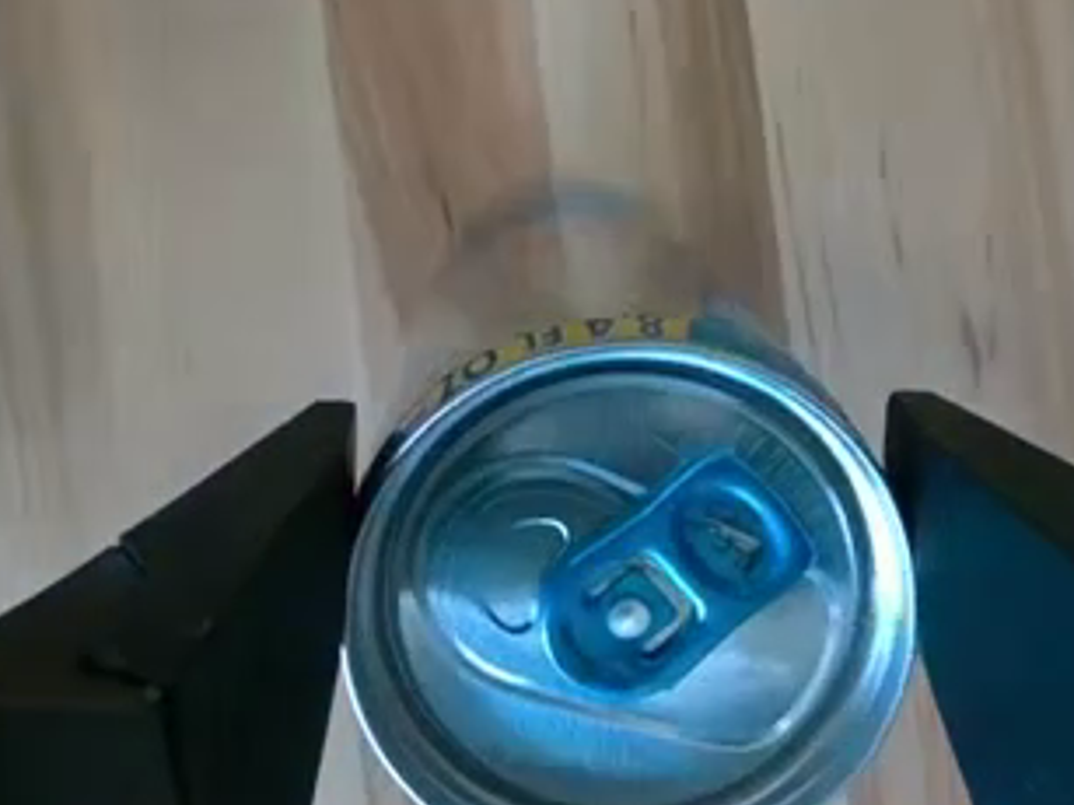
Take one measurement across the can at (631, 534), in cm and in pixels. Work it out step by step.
Actual span ≈ 5.0 cm
Opposite edges: (392, 774), (798, 368)
Span in pixels = sqrt((798 - 392)^2 + (774 - 368)^2) = 574 px
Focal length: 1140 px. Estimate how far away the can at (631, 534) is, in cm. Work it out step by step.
Distance = focal length * actual span / span in pixels = 1140 * 5.0 / 574 = 9.9 cm
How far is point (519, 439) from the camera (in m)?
0.099
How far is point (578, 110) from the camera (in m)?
0.235
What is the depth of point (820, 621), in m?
0.101
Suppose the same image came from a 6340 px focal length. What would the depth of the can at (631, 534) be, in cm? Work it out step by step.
Distance = focal length * actual span / span in pixels = 6340 * 5.0 / 574 = 55.2 cm
